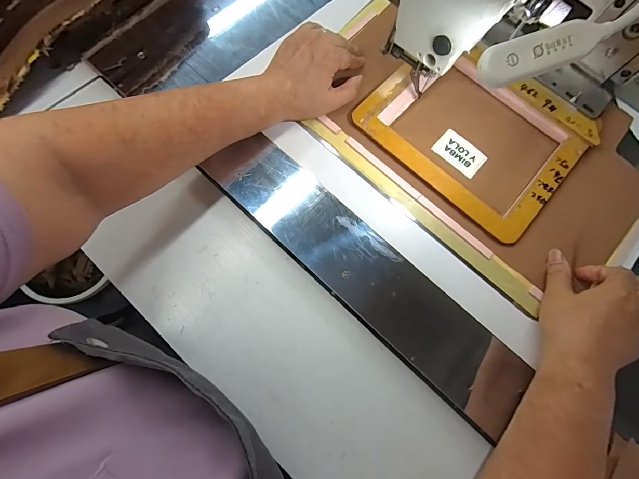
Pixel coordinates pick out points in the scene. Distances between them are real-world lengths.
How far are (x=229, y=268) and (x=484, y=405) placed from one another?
1.008 ft

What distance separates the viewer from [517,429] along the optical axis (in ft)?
0.89

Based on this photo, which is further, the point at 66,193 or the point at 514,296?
the point at 514,296

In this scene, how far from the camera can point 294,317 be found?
1.136 ft

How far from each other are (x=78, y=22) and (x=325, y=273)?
0.43 metres

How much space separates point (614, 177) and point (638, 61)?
133 millimetres

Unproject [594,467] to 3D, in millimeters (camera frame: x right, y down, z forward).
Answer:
(202, 167, 239)

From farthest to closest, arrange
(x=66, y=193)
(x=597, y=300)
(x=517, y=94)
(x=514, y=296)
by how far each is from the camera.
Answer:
1. (x=517, y=94)
2. (x=514, y=296)
3. (x=597, y=300)
4. (x=66, y=193)

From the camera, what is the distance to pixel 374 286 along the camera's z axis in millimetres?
343

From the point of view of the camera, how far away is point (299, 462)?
12.08 inches

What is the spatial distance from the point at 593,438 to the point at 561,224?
0.23 meters

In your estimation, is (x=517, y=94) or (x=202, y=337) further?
(x=517, y=94)

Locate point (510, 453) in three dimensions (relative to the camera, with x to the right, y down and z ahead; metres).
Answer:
(0.155, 0.173, 0.263)

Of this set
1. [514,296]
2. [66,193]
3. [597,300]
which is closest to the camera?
[66,193]

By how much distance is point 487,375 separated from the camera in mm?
360

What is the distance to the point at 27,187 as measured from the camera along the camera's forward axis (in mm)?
224

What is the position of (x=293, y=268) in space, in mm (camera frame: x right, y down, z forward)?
(-29, 33, 362)

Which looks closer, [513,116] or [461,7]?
[461,7]

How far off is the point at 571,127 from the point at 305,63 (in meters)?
0.33

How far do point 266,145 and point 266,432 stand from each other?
0.999ft

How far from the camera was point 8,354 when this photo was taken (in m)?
0.18

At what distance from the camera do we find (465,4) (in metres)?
0.26

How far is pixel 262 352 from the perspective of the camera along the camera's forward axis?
1.089 ft
